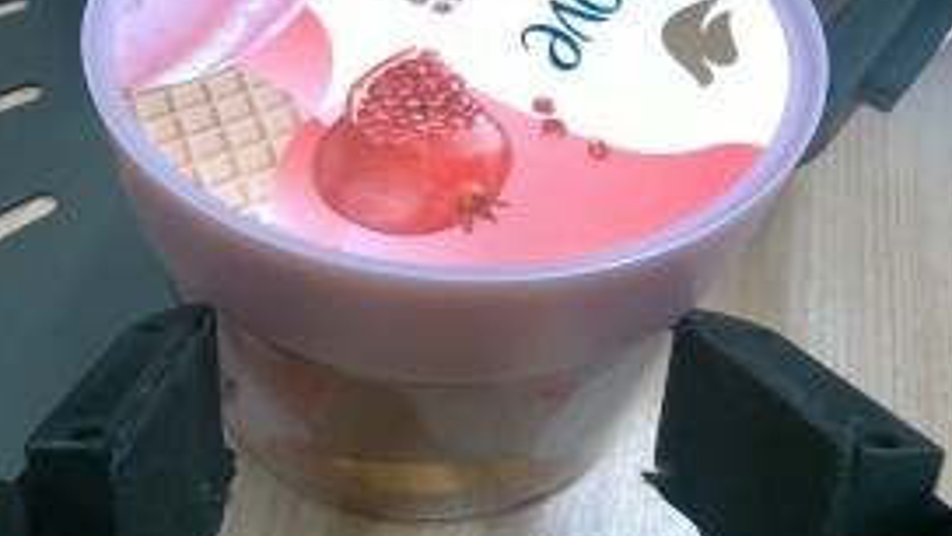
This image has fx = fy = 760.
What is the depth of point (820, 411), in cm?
7.0
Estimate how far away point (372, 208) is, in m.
0.075
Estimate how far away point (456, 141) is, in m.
0.078
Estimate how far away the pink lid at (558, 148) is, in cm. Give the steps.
True size ≈ 7.1 cm
Opposite edges: (117, 148), (803, 148)
Apparent size = 803 - 117 = 686 px
Distance from the camera = focal length · true size / apparent size = 760 · 7.1 / 686 = 7.9 cm
